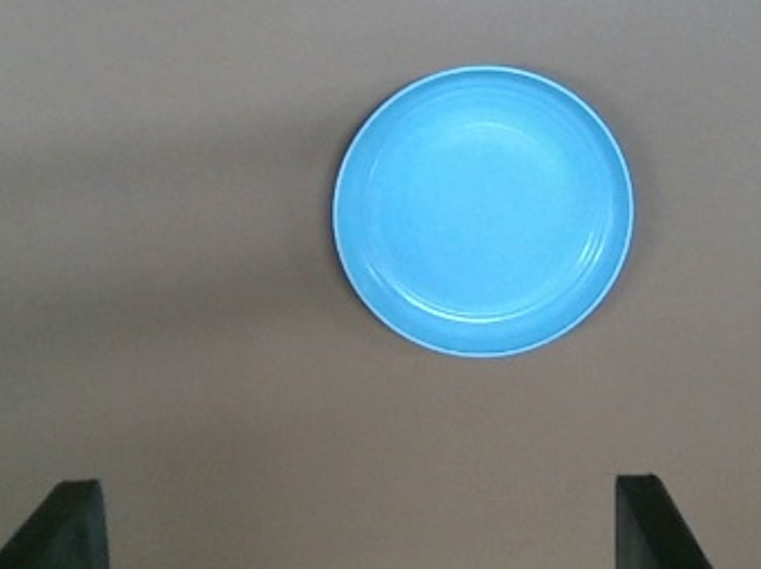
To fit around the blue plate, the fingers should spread 0.198m.
